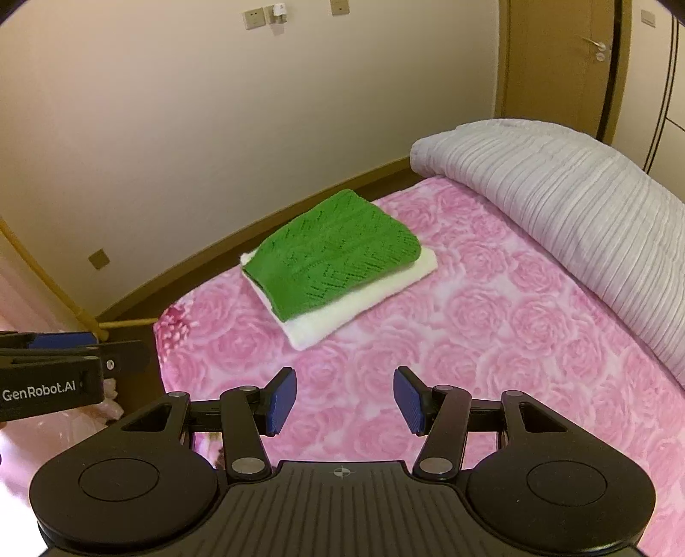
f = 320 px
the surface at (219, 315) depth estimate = 60 centimetres.
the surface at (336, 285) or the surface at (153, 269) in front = The surface at (336, 285).
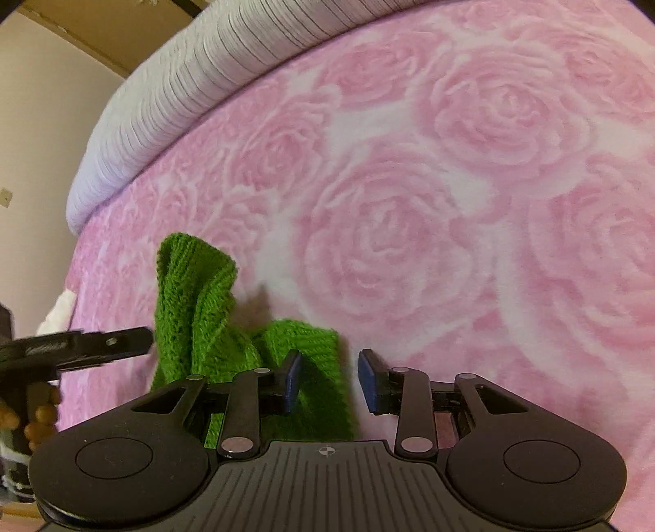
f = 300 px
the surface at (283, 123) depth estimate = 27 centimetres.
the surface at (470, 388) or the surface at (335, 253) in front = The surface at (470, 388).
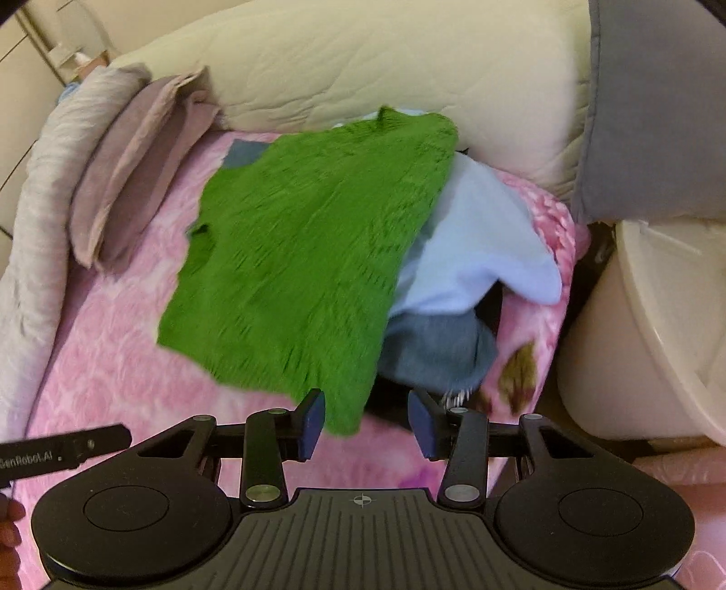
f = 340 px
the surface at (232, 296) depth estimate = 32 centimetres.
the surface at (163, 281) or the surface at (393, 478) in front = The surface at (393, 478).
